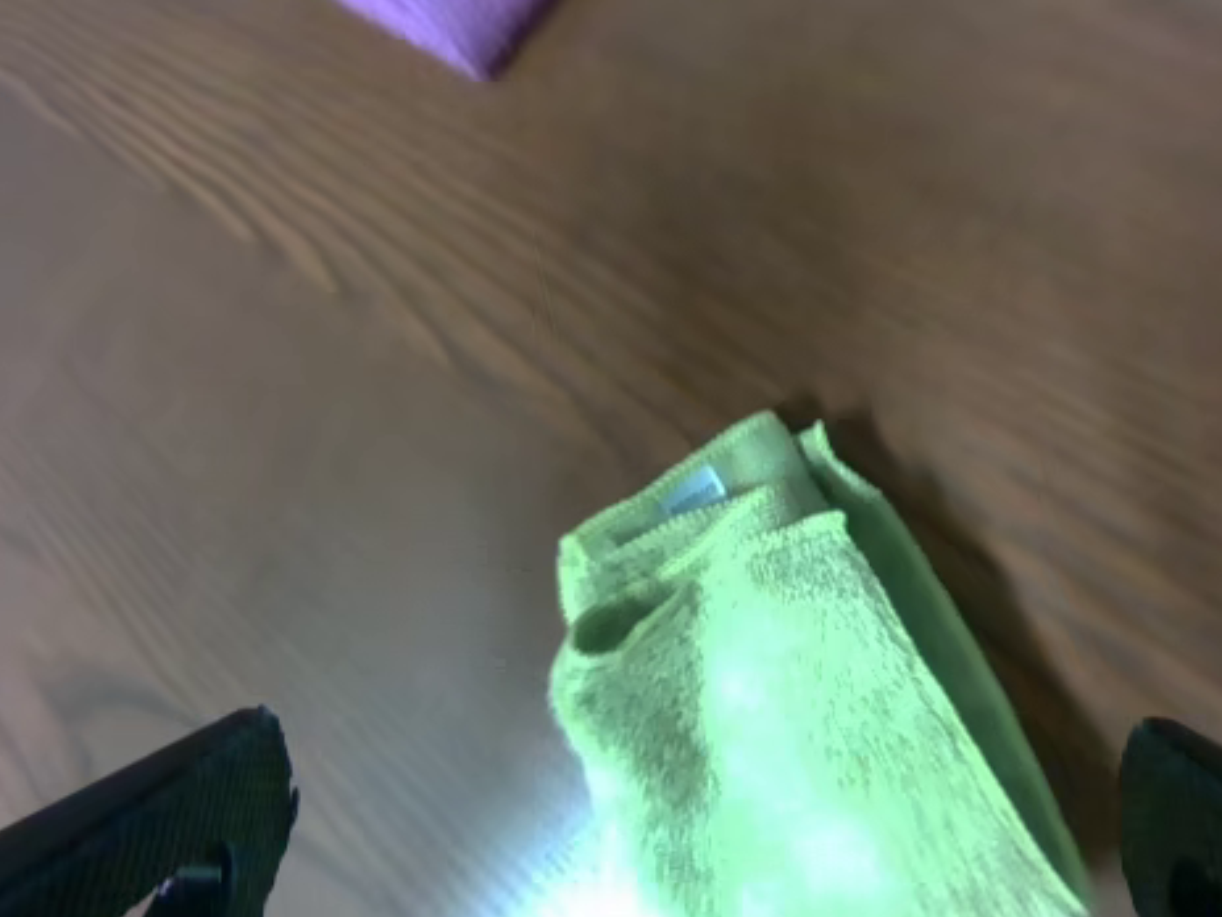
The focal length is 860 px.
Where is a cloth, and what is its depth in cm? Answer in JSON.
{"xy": [820, 791], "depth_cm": 22.1}
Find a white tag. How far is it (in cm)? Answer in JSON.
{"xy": [696, 488], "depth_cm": 27.3}
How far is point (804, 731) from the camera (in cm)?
22.3
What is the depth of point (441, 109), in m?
0.368
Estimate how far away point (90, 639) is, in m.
0.378
